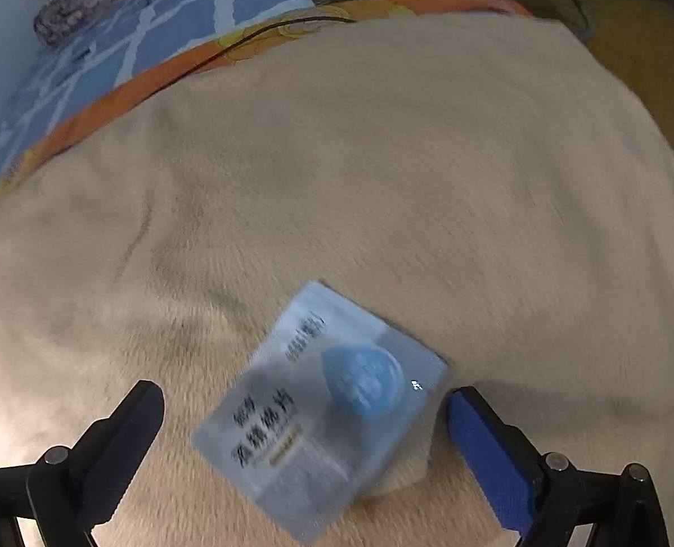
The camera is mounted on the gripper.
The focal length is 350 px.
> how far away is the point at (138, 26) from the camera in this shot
40.1cm.
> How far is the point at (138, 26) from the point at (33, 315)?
53.0cm.
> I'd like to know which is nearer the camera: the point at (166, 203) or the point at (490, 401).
The point at (490, 401).
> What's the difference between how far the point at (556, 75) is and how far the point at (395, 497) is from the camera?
5.5cm.
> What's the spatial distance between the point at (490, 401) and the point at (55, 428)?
21.1cm.
